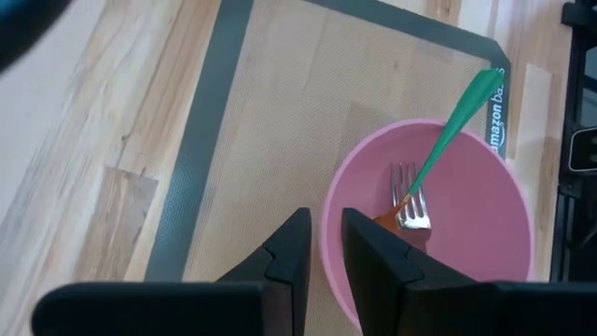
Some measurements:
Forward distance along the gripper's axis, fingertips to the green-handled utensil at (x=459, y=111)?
About 10.5 cm.

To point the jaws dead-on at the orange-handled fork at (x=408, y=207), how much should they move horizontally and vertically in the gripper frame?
Right 7.5 cm / down 5.5 cm.

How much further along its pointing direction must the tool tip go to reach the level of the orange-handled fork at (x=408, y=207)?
About 12.1 cm.

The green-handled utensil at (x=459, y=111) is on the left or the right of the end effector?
Right.

